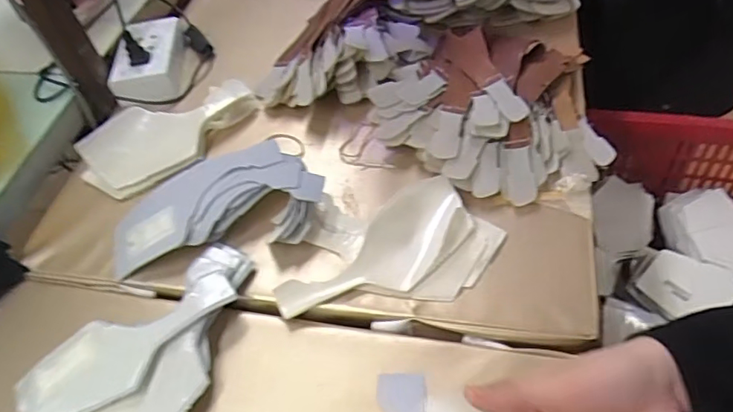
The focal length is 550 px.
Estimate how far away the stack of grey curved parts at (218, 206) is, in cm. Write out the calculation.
Edges: (117, 227), (324, 185)
Physical span ≈ 20.2 cm
Span in the image = sqrt((324 - 117)^2 + (227 - 185)^2) = 211 px
Distance = focal length * physical span / span in the image = 550 * 20.2 / 211 = 52.7 cm
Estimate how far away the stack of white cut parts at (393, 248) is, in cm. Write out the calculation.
Edges: (285, 319), (453, 187)
Physical span ≈ 18.1 cm
Span in the image = sqrt((453 - 285)^2 + (319 - 187)^2) = 214 px
Distance = focal length * physical span / span in the image = 550 * 18.1 / 214 = 46.5 cm
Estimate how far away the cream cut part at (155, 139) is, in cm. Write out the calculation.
Edges: (82, 178), (247, 86)
Physical span ≈ 20.0 cm
Span in the image = sqrt((247 - 82)^2 + (178 - 86)^2) = 189 px
Distance = focal length * physical span / span in the image = 550 * 20.0 / 189 = 58.2 cm
